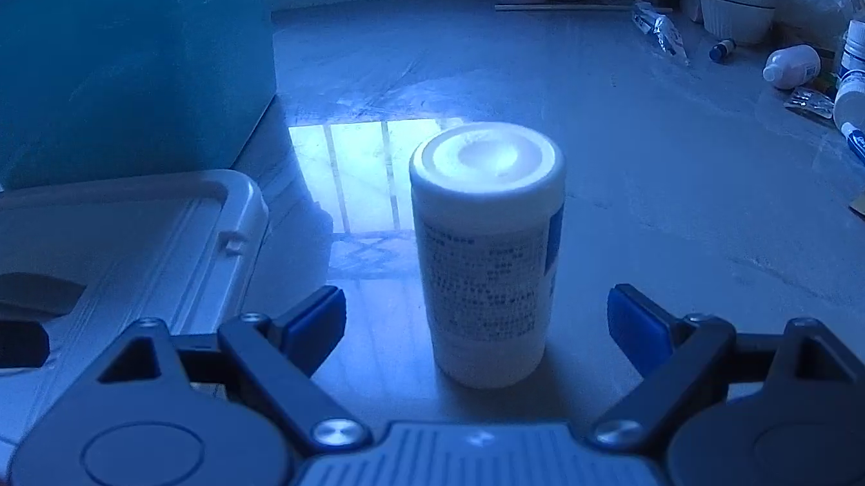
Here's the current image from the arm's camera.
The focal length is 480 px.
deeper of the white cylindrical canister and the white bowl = the white bowl
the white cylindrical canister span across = 44 millimeters
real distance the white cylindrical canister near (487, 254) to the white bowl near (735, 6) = 574 millimeters
